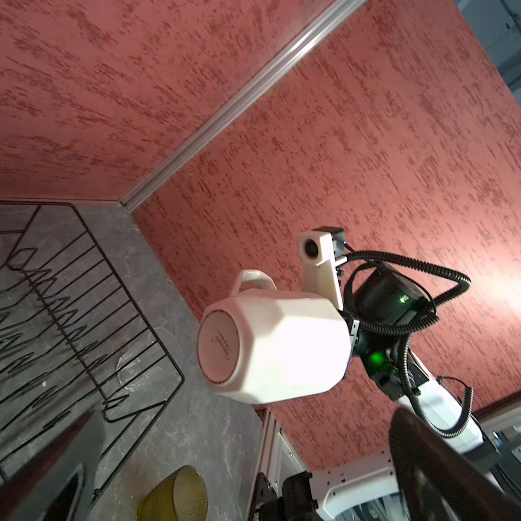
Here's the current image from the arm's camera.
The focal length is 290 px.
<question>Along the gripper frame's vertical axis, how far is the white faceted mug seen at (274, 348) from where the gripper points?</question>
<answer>4.6 centimetres down</answer>
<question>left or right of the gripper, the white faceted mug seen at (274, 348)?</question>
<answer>Right</answer>
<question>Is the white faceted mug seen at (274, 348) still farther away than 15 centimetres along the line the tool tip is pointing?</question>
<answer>No</answer>
